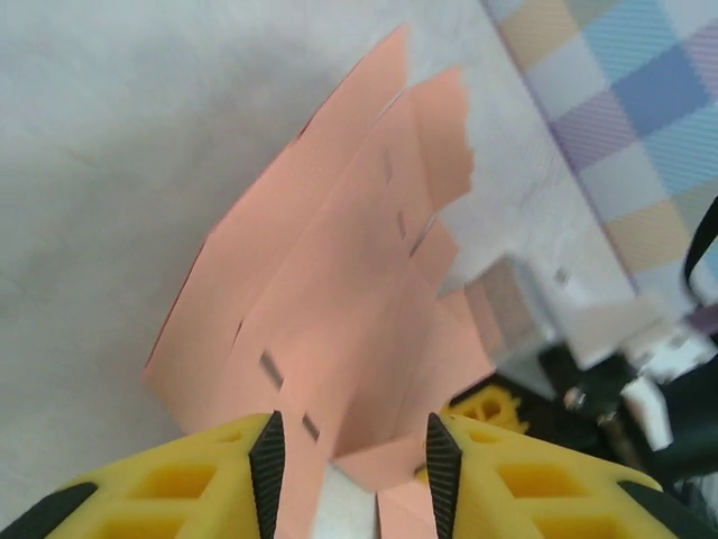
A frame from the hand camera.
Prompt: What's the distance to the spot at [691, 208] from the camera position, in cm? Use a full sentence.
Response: Looking through the camera, the spot at [691, 208] is about 59.3 centimeters away.

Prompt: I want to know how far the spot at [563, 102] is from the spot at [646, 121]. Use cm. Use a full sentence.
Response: From the spot at [563, 102] to the spot at [646, 121] it is 11.5 centimeters.

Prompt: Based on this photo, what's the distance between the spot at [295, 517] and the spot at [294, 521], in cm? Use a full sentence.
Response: The spot at [295, 517] and the spot at [294, 521] are 0.2 centimeters apart.

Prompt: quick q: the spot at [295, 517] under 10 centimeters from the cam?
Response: no

